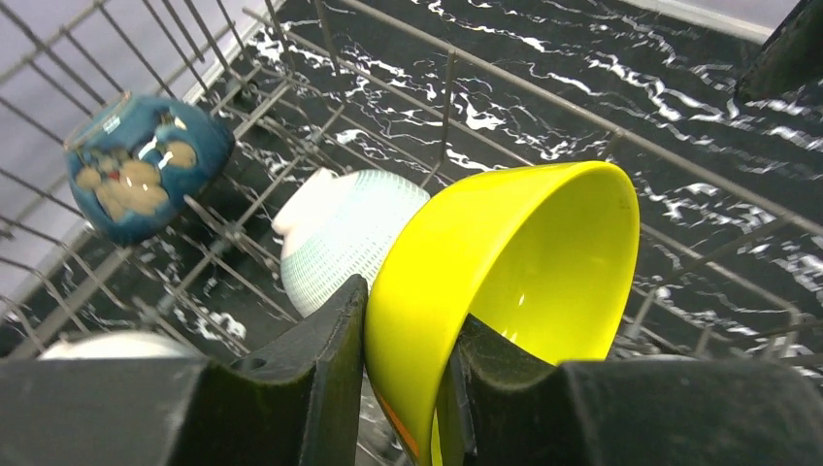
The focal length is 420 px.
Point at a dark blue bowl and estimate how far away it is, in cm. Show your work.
Location: (149, 152)
Edge pixels: (85, 214), (193, 107)
Apparent size = √((193 - 85)² + (214 - 107)²) = 152 px
Physical size ≈ 10.3 cm
Depth = focal length × physical size / apparent size = 420 × 10.3 / 152 = 28.5 cm
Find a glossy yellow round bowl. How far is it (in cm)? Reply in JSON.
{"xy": [564, 225], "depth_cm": 15.8}
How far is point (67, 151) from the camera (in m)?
0.277
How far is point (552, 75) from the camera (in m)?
0.455
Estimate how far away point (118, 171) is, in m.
0.268
